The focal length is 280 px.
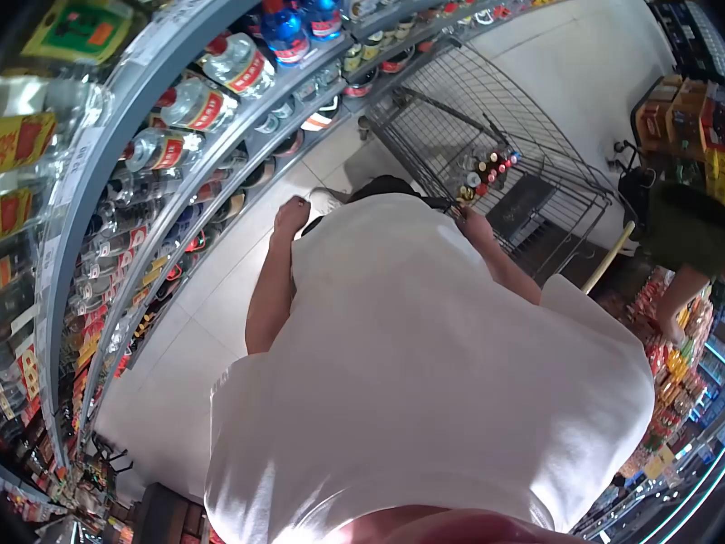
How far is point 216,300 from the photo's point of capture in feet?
4.80

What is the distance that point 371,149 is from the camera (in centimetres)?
124.9

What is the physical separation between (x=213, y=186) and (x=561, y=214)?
108.2 centimetres

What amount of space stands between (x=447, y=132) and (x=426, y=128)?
0.265 feet

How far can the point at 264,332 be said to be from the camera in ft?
1.37

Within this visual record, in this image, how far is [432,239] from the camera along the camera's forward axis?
379 mm

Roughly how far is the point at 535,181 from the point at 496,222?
0.721 feet

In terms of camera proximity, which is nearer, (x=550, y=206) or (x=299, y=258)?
(x=299, y=258)

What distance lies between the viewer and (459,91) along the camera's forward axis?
2.645 ft

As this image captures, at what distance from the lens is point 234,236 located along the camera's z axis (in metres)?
1.29

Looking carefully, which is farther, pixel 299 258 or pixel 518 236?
pixel 518 236

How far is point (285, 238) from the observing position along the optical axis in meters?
0.54

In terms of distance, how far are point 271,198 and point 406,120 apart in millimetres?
711

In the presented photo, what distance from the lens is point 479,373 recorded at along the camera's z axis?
19.7 cm

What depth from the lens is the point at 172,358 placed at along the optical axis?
5.260 feet

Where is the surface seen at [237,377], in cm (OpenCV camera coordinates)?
(-17.3, 14.4, 33.6)

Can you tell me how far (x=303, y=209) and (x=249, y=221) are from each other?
78.4cm

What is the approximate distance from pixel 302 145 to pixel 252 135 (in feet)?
1.30

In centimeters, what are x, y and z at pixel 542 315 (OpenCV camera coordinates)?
(16.2, 3.9, 21.2)

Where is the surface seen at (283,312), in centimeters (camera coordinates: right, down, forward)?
(-13.0, 6.7, 44.2)
